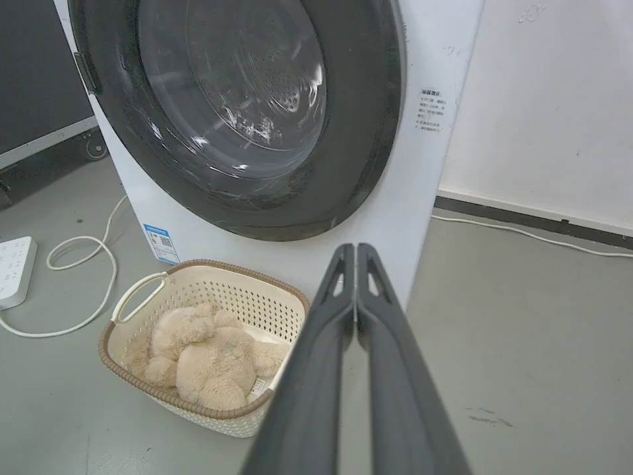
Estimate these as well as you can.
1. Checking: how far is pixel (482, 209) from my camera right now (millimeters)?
Approximately 956 millimeters.
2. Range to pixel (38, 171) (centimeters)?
Approximately 127.5 centimeters.
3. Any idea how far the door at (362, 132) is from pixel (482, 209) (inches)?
Approximately 29.3 inches.
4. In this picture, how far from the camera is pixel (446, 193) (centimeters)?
Approximately 97.5 centimeters.
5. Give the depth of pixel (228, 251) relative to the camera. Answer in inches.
Approximately 27.0 inches.
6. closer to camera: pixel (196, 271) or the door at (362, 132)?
The door at (362, 132).
